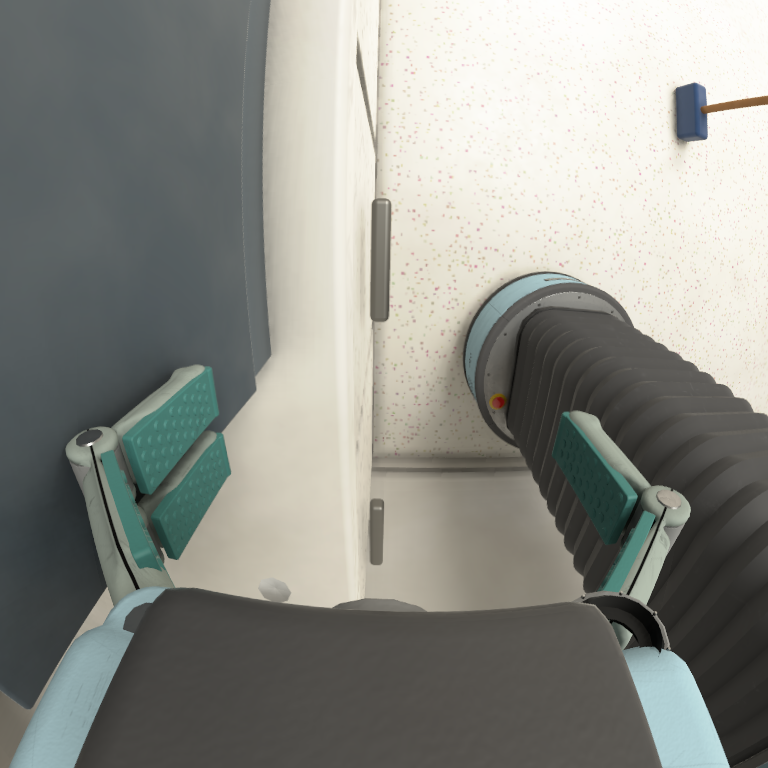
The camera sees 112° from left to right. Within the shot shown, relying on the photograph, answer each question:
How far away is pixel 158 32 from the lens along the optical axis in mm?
73

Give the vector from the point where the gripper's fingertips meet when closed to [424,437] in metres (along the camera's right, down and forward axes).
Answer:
(0.138, 0.168, 1.203)

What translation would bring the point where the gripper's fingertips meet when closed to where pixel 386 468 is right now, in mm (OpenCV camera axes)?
(7, 273, 1187)

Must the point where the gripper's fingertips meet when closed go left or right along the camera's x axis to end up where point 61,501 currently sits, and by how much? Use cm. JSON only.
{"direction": "left", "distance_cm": 8.1}

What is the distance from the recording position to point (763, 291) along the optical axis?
3.476 feet

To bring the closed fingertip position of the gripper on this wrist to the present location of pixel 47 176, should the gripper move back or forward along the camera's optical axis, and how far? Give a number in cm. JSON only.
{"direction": "back", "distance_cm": 7.5}

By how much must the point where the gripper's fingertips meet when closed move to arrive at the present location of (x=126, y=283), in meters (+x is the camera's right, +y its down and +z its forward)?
(-0.076, -0.045, -0.038)

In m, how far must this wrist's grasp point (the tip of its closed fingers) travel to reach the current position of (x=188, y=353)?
0.08

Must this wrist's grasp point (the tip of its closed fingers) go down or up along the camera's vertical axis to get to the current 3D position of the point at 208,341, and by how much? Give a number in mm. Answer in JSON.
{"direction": "up", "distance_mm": 33}

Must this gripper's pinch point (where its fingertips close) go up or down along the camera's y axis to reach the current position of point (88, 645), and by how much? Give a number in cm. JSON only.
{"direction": "down", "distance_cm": 1.6}

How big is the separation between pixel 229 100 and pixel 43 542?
175 mm

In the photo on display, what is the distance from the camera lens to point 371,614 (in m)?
0.02

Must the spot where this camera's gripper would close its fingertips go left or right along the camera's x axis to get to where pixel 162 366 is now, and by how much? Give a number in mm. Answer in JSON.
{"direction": "left", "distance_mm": 76}

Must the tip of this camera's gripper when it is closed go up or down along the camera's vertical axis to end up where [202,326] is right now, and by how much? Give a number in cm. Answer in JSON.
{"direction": "up", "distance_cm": 3.9}

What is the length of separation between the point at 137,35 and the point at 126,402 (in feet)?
0.37

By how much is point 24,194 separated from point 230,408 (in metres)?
0.13

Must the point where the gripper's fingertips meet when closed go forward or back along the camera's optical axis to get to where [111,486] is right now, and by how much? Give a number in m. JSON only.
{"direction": "back", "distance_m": 0.068}

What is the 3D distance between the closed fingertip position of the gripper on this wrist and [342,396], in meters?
0.14

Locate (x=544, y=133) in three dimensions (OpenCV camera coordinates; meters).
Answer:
(0.467, -0.730, 0.911)

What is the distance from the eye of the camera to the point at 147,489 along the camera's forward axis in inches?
3.41
